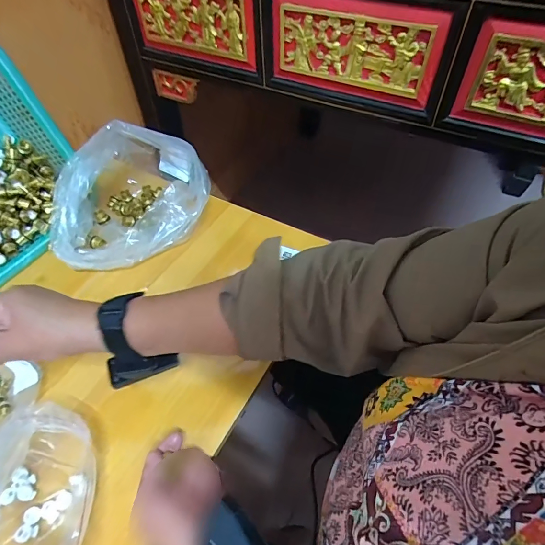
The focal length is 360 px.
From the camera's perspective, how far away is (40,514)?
358mm

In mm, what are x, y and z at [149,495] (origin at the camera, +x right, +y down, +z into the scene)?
(-109, 197, 319)

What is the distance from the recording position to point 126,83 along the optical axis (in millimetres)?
767

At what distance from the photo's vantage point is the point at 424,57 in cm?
47.7

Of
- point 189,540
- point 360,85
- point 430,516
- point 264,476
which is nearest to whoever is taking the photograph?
point 430,516

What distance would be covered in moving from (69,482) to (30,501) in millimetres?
40

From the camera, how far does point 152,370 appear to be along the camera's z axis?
1.233ft

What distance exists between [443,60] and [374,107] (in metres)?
0.11

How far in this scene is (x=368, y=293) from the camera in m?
0.27

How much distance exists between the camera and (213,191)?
1342 mm

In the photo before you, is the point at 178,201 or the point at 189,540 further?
the point at 178,201

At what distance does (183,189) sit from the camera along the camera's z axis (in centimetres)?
60.2

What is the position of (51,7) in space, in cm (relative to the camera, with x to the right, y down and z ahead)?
(-38.2, -45.7, 62.7)

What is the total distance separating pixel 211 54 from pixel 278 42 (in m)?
0.14

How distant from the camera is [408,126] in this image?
1.820ft

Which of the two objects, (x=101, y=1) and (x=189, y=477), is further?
(x=101, y=1)

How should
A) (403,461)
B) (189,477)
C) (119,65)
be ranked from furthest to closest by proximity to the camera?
(119,65) > (189,477) > (403,461)

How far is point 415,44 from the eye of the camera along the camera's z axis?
47.6 cm

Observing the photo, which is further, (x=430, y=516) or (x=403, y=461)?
(x=403, y=461)

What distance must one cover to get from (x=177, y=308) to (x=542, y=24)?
0.50 m

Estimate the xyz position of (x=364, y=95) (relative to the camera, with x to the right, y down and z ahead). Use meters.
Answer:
(0.140, -0.271, 0.554)

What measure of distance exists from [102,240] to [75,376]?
0.712ft

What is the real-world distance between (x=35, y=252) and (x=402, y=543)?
601 mm
